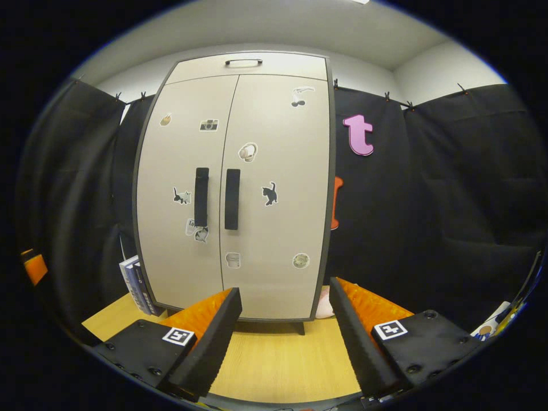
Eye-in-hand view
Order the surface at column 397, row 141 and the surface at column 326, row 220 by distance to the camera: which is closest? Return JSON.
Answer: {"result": "surface at column 326, row 220"}
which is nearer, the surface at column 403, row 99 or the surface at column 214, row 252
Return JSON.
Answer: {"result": "surface at column 214, row 252"}
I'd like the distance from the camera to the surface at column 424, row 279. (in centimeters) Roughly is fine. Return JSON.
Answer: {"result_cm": 72}
